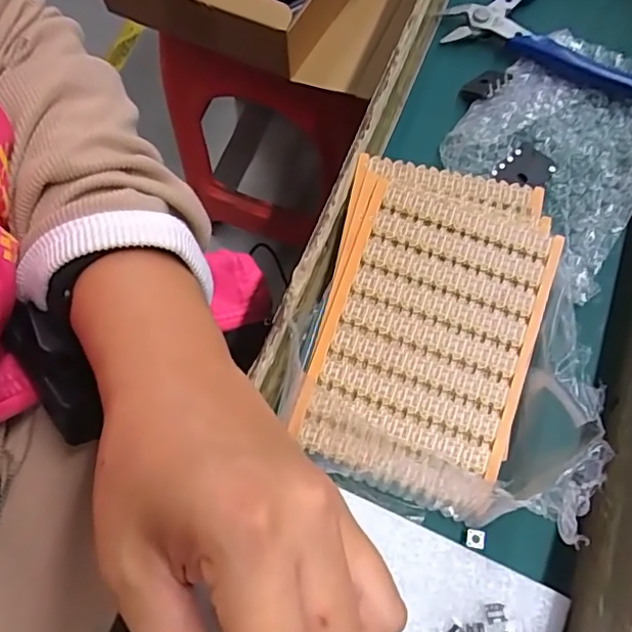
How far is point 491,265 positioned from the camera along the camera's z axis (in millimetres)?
248

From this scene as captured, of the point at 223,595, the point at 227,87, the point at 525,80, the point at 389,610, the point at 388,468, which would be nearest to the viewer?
the point at 223,595

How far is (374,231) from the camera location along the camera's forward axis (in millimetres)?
253

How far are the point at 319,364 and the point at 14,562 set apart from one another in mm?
169

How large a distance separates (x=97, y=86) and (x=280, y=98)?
41.7 cm

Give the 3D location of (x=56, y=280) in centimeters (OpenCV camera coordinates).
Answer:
(-9.9, -1.4, 22.2)

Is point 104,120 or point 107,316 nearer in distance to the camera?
point 107,316

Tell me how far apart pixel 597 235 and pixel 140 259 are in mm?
203

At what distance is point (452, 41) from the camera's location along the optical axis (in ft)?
1.040

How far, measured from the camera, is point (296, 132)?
1.068 meters

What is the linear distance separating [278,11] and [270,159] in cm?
62.1

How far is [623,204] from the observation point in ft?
0.883

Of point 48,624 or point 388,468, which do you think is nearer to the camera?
point 388,468

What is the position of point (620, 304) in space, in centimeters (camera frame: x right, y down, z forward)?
(13.9, -0.5, 25.9)

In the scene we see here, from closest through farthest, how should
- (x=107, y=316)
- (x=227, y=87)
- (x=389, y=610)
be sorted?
(x=389, y=610) → (x=107, y=316) → (x=227, y=87)

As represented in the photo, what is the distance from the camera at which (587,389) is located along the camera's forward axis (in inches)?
8.52

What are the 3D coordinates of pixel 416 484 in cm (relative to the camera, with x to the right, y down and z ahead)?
(4.1, 6.8, 23.2)

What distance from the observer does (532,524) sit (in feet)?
0.748

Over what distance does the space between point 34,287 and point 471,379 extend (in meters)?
0.184

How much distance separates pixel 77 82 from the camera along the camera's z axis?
0.259 metres

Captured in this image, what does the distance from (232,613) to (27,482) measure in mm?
174

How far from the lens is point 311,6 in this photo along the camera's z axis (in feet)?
1.847
